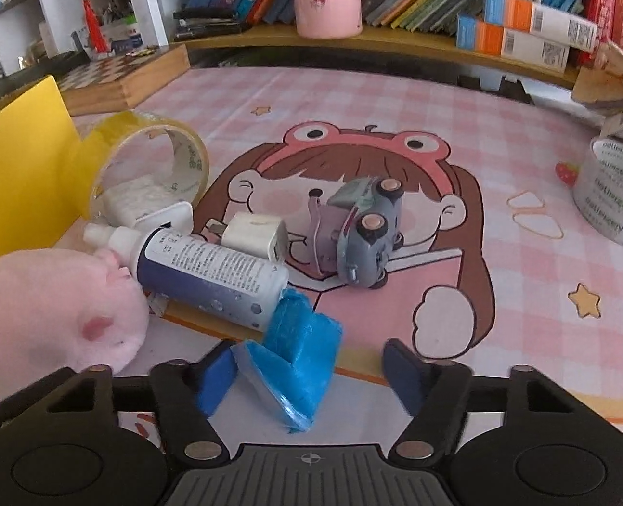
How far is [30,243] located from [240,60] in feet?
1.364

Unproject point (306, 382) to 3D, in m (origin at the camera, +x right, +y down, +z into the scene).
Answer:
(-0.002, 0.051, 0.135)

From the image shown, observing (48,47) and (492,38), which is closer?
(492,38)

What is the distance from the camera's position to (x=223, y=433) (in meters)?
0.140

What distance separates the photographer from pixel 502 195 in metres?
0.228

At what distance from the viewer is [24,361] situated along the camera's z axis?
0.114m

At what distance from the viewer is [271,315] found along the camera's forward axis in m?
0.152

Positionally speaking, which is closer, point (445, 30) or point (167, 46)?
point (445, 30)

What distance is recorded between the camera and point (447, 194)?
0.232 meters

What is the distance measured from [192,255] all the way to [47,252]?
7.4 cm

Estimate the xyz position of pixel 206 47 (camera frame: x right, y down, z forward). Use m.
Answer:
(-0.156, -0.309, 0.461)

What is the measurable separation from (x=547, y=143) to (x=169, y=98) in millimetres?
429

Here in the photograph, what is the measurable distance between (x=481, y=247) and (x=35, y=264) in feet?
0.777

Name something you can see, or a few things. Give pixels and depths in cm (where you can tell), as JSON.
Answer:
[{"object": "white tape roll", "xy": [620, 191]}, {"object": "white charger plug", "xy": [254, 237], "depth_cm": 18.2}, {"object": "blue packet", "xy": [298, 355], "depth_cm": 13.2}, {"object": "white-and-blue bottle", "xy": [211, 273], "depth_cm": 15.4}, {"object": "chessboard box", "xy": [124, 73], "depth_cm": 38.0}, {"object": "grey toy car", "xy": [365, 234], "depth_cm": 15.9}]

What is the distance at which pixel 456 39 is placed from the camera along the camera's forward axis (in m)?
0.349

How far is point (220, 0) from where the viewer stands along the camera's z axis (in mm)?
454

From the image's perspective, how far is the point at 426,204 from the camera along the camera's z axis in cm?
22.6
